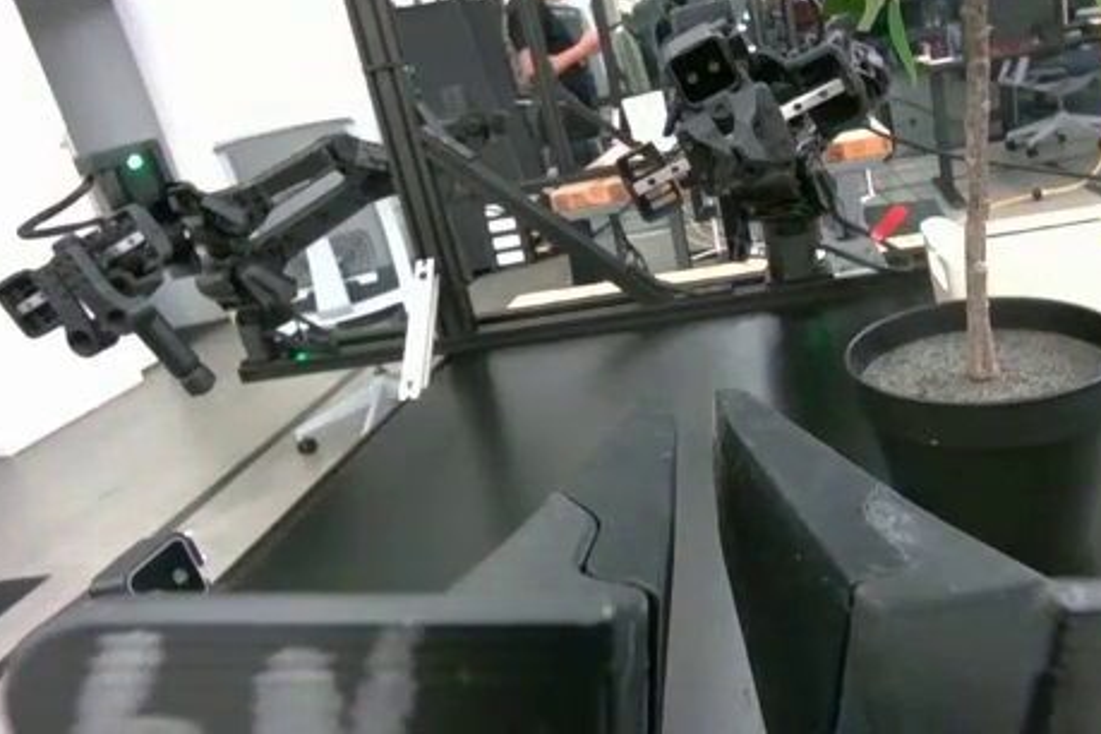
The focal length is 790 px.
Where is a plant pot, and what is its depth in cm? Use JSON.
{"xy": [996, 459], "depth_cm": 32.4}
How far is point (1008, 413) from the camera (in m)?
0.300
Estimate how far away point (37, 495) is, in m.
2.995
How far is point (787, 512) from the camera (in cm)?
7.2
